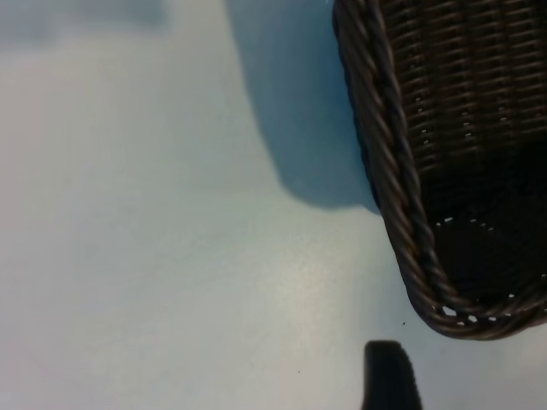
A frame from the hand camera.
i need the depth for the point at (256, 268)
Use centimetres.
29.5 centimetres
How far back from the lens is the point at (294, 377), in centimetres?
31.9 centimetres
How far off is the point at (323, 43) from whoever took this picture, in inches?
10.8 inches
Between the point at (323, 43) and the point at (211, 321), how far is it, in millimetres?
165 millimetres
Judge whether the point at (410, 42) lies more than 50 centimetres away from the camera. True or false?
false
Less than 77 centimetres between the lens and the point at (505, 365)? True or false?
true
